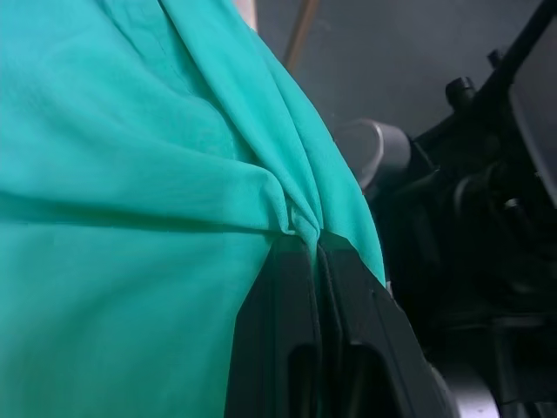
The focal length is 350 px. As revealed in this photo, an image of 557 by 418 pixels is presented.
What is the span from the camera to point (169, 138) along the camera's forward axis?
0.352 feet

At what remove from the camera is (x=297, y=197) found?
3.87 inches

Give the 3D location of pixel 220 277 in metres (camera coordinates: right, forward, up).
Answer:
(-0.016, 0.092, -0.018)

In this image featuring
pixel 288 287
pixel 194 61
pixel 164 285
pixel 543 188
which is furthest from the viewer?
pixel 543 188

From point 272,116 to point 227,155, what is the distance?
20 millimetres

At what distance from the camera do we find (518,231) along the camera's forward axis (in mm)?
206

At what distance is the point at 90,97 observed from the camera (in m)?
0.110

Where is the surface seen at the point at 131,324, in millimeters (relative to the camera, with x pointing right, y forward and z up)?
(-37, 86, -29)

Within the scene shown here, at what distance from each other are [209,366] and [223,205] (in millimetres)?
42

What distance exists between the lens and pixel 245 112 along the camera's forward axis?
0.111 meters

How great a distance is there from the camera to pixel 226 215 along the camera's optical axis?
0.319 feet

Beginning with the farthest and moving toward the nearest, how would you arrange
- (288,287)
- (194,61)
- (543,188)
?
(543,188) → (194,61) → (288,287)

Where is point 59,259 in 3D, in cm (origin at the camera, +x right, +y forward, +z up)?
(-6.0, 9.2, -1.3)

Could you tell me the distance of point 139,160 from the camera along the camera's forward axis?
0.098 metres

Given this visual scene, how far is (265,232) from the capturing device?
0.324 feet

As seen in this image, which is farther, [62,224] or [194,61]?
[194,61]

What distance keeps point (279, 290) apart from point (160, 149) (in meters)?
0.057

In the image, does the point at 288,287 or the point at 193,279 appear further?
the point at 193,279

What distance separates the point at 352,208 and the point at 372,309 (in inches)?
1.72

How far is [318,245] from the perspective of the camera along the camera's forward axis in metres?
0.086

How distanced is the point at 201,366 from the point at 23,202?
0.068 metres

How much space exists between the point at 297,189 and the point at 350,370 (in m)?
0.053

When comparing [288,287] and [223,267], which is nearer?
[288,287]
